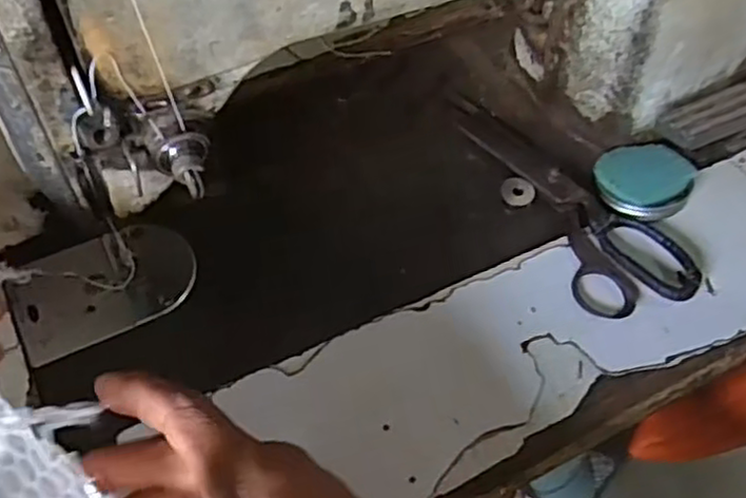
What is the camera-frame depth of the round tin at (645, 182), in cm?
44.3
